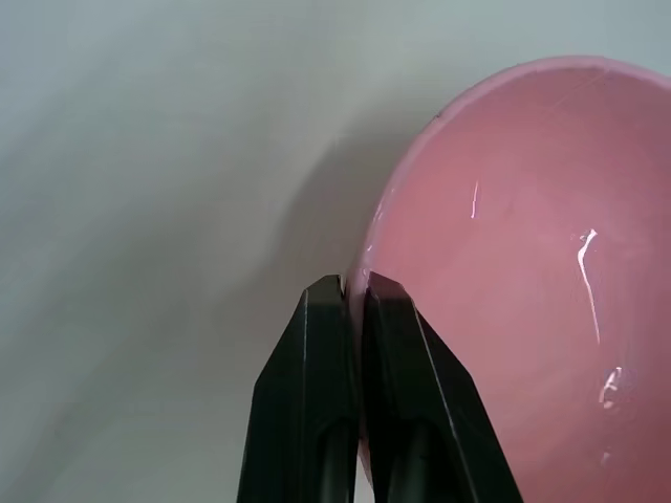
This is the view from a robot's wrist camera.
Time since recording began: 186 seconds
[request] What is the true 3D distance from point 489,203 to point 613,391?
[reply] 8.7 centimeters
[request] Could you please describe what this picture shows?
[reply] A dark two-fingered gripper is closed around the rim of a shiny pink bowl, with a plain pale surface behind it.
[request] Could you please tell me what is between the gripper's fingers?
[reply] The rim of the bowl is between the gripper's fingers.
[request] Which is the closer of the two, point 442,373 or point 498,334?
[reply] Point 442,373
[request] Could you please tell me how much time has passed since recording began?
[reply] 186 seconds
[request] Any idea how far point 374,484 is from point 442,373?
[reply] 2.4 centimeters
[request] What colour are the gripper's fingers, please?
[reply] The gripper's fingers are black.
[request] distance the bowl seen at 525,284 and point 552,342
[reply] 2.4 centimeters
